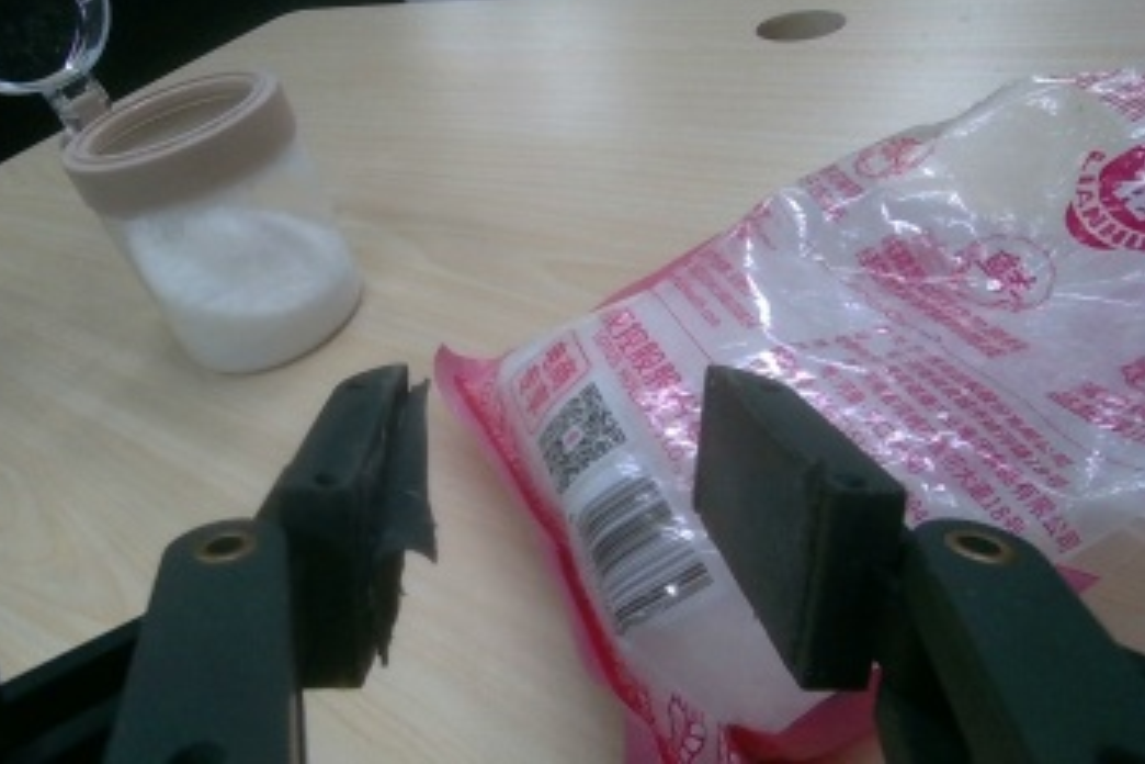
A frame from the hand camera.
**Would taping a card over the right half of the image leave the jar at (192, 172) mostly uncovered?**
Yes

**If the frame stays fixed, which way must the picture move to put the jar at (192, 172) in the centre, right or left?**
Right

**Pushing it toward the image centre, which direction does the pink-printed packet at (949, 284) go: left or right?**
Left

